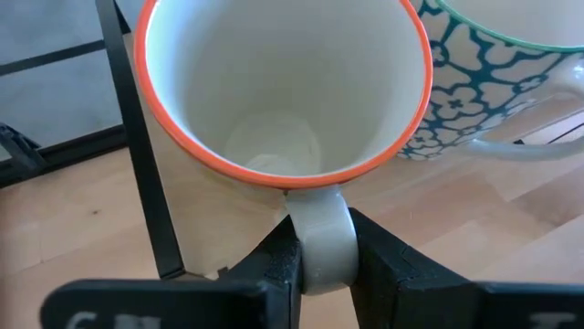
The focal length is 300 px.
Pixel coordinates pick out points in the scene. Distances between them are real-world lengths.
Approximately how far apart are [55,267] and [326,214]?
1.111 feet

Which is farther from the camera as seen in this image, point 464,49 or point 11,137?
point 11,137

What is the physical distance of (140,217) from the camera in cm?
32.0

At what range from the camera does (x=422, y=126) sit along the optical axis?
155 millimetres

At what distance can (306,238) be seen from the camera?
81mm

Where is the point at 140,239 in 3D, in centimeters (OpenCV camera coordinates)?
(-16.3, 7.6, 31.0)

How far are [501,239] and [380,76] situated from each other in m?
0.321

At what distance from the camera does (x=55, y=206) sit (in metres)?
0.319

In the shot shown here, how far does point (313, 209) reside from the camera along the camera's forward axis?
3.35 inches

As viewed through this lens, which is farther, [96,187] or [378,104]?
[96,187]

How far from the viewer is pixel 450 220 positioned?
338 millimetres

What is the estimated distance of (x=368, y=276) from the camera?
75mm

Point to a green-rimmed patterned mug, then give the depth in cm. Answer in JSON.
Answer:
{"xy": [494, 82], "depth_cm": 11.4}

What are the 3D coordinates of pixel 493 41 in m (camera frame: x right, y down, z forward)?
(0.069, -0.044, 0.101)

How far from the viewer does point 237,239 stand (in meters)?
0.172

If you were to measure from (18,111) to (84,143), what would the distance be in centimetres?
12.2

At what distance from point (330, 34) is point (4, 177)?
38.5 cm

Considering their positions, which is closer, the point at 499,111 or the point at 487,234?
the point at 499,111
